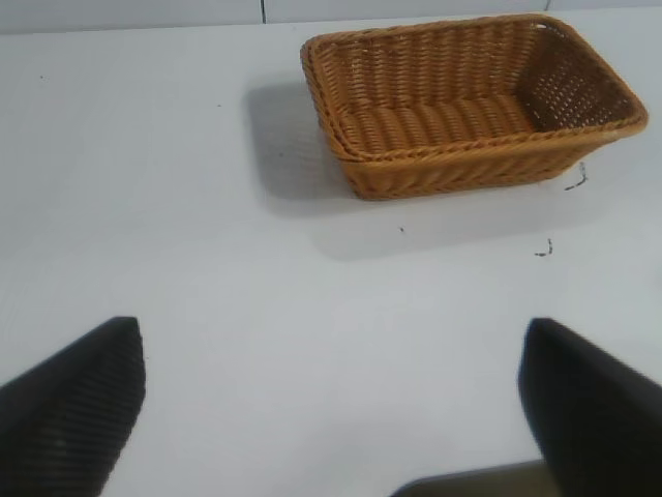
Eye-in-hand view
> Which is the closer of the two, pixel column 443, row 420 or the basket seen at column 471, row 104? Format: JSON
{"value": "pixel column 443, row 420"}
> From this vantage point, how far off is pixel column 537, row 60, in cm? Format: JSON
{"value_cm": 52.5}
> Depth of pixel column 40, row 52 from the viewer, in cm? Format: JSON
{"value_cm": 57.3}
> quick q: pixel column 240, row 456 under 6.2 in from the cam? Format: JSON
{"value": false}
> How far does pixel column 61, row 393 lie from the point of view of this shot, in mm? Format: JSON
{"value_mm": 90}
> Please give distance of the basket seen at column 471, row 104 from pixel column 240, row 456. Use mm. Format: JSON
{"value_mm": 392}
